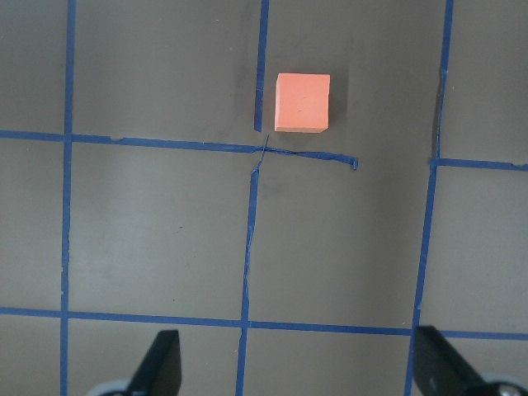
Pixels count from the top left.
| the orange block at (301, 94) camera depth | 43.6 cm |
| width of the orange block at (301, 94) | 5.9 cm |
